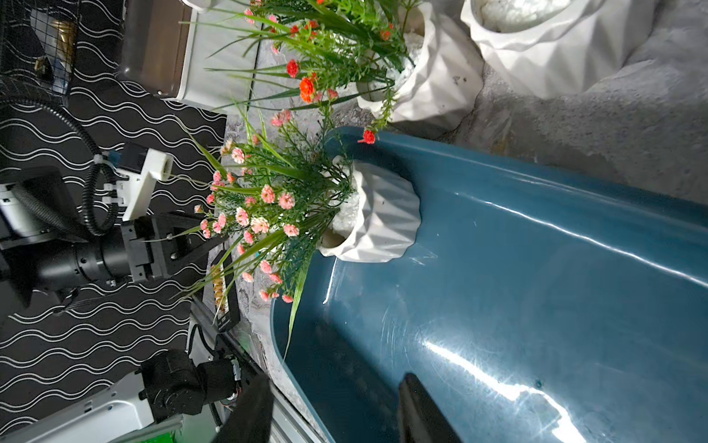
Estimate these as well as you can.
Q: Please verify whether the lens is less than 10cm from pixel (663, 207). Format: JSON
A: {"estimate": false}
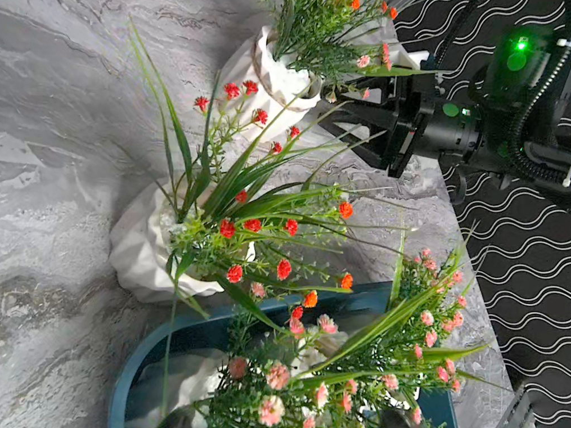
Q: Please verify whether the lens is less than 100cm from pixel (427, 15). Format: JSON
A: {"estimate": true}
